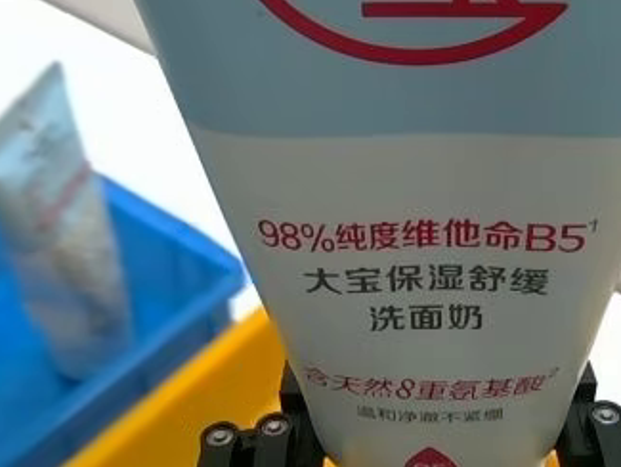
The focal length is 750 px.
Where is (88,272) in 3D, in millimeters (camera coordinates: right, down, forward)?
(-104, 19, 374)

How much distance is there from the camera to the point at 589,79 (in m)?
0.076

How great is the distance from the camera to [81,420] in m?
0.345

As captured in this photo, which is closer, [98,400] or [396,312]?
[396,312]

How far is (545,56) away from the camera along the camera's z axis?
7.4 cm

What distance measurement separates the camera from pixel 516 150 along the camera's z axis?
8.3cm

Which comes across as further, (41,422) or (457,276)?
(41,422)

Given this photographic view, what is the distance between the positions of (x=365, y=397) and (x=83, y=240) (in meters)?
0.265

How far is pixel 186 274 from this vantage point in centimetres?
42.6

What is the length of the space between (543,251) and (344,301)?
0.029m

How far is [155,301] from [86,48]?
33.4cm

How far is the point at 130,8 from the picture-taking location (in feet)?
2.227

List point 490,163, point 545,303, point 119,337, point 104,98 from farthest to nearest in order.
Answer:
point 104,98 > point 119,337 > point 545,303 > point 490,163

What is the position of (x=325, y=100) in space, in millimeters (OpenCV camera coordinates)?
(2, -14, 81)

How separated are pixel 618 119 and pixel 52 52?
2.242ft

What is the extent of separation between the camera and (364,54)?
7.6 centimetres

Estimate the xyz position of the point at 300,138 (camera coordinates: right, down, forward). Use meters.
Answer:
(-0.001, -0.011, 0.085)

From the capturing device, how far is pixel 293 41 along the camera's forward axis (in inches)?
2.99

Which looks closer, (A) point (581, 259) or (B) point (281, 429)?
(A) point (581, 259)

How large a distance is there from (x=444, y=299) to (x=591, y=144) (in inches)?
1.23

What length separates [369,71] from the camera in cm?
7.7

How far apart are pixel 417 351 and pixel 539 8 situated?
0.190ft

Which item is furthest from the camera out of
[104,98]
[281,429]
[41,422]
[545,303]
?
[104,98]
